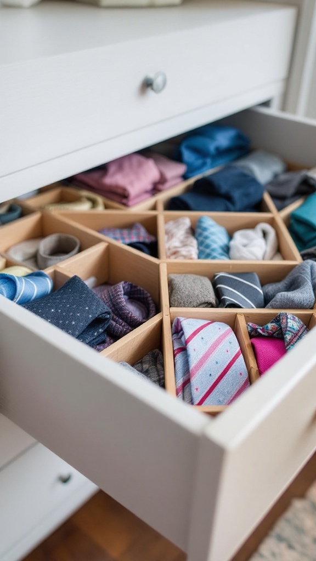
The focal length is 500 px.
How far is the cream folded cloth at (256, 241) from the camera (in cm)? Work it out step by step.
Endpoints: (229, 242), (277, 242)
Physical size ≈ 8.2 cm
Apparent size = 277 - 229 = 48 px
Depth = focal length * physical size / apparent size = 500 * 8.2 / 48 = 85.4 cm
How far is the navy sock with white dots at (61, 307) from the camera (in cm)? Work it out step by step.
Endpoints: (36, 300), (104, 341)
Physical size ≈ 10.3 cm
Apparent size = sqrt((104 - 36)^2 + (341 - 300)^2) = 79 px
Depth = focal length * physical size / apparent size = 500 * 10.3 / 79 = 65.2 cm
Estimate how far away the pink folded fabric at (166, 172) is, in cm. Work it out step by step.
Endpoints: (147, 153), (183, 180)
Physical size ≈ 9.2 cm
Apparent size = sqrt((183 - 147)^2 + (180 - 153)^2) = 45 px
Depth = focal length * physical size / apparent size = 500 * 9.2 / 45 = 102.2 cm
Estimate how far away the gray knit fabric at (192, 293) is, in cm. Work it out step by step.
Endpoints: (168, 290), (214, 290)
Physical size ≈ 6.5 cm
Apparent size = 214 - 168 = 46 px
Depth = focal length * physical size / apparent size = 500 * 6.5 / 46 = 70.7 cm
